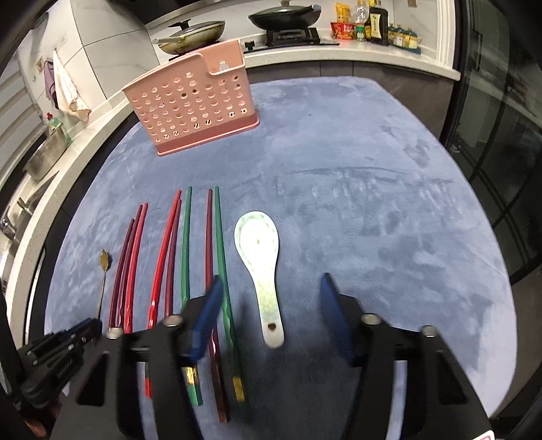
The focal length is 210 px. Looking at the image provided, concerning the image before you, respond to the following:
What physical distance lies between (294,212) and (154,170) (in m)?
0.25

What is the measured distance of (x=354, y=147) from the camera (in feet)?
0.81

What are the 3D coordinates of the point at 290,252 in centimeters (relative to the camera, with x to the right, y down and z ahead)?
(1.5, 2.2, 18.2)

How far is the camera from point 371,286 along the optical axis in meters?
0.15

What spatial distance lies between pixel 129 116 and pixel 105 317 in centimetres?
70.3

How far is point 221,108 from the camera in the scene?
0.879 feet

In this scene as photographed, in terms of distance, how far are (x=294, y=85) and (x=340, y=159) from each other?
0.29m

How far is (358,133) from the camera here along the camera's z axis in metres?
0.26

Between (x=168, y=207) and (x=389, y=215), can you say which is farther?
(x=168, y=207)

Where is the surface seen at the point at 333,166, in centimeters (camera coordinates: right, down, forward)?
(7.1, -7.1, 23.1)

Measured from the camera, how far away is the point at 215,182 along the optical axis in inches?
9.75

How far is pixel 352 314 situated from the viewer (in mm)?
80

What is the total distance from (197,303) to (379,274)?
0.461 feet

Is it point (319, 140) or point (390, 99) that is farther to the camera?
point (390, 99)

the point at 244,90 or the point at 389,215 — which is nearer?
the point at 389,215

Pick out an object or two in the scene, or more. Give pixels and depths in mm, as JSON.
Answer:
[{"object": "white ceramic spoon", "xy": [261, 257], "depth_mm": 172}]

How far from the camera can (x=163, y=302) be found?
0.17 m

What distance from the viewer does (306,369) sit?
0.414 feet
